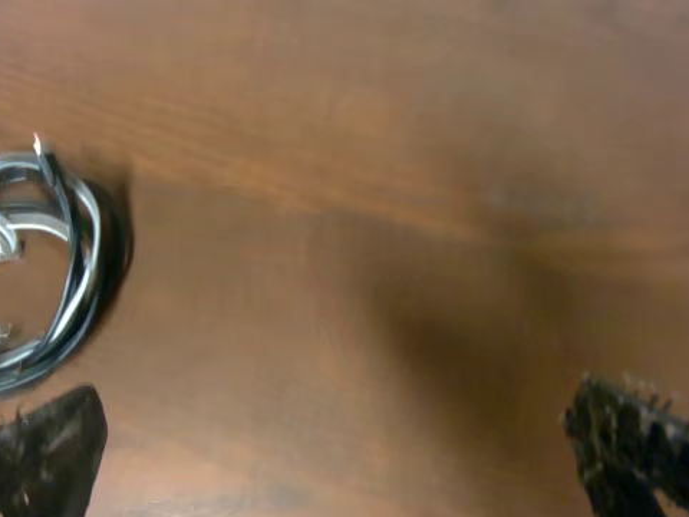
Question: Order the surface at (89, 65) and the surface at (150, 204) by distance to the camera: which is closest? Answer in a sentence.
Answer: Between the surface at (150, 204) and the surface at (89, 65), the nearer to the camera turns out to be the surface at (150, 204).

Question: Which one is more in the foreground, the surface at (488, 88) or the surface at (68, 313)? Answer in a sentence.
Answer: The nearer to the camera, of the surface at (488, 88) and the surface at (68, 313), is the surface at (68, 313).

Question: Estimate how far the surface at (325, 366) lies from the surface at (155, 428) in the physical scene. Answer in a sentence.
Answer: The estimated distance from the surface at (325, 366) to the surface at (155, 428) is 4.2 in.

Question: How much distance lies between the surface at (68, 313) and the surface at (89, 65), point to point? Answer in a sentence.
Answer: The surface at (68, 313) and the surface at (89, 65) sit about 9.3 in from each other.

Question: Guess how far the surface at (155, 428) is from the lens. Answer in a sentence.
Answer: Seen from the camera, the surface at (155, 428) lies at a depth of 10.7 in.

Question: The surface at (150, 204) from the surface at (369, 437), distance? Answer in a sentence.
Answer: Between the surface at (150, 204) and the surface at (369, 437), the distance is 8.7 in.

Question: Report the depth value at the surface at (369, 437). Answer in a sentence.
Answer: The estimated depth of the surface at (369, 437) from the camera is 10.7 in.

